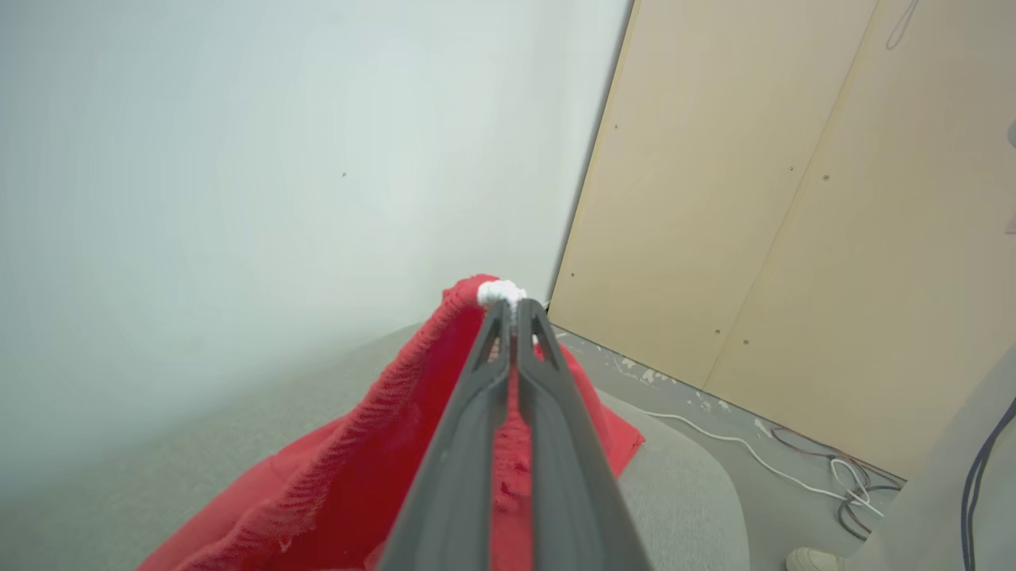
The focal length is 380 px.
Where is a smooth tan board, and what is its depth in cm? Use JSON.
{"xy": [732, 66], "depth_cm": 94.2}
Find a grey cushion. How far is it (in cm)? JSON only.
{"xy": [167, 477], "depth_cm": 27.5}
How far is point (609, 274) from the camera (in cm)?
128.0
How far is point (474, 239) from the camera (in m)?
0.87
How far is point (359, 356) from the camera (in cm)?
47.4
